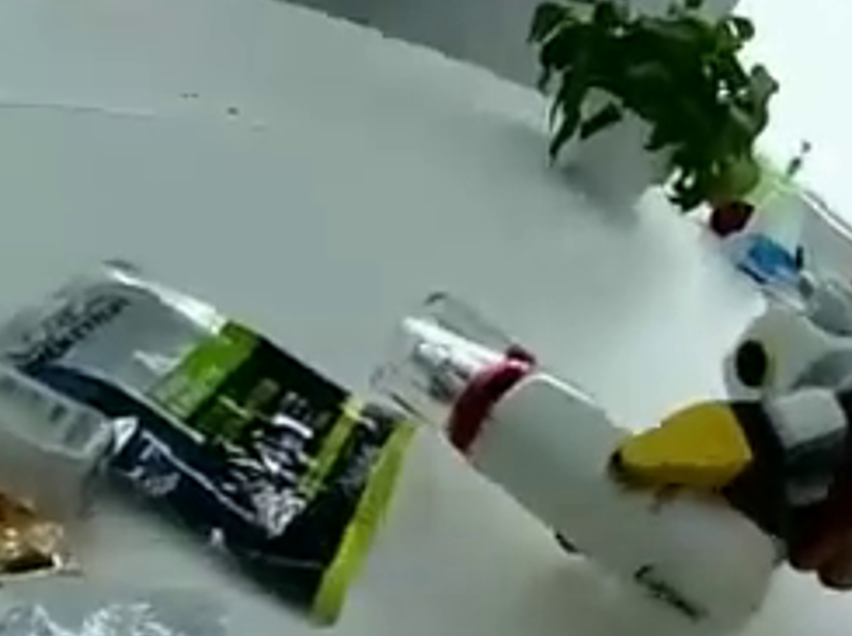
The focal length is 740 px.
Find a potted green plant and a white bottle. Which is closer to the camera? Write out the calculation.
Potted green plant: at (658, 95), depth ≈ 88.7 cm
White bottle: at (533, 432), depth ≈ 26.1 cm
Depths: 26.1 < 88.7
Answer: white bottle
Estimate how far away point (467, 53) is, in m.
2.802
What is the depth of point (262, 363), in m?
0.302
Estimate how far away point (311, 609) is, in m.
0.221
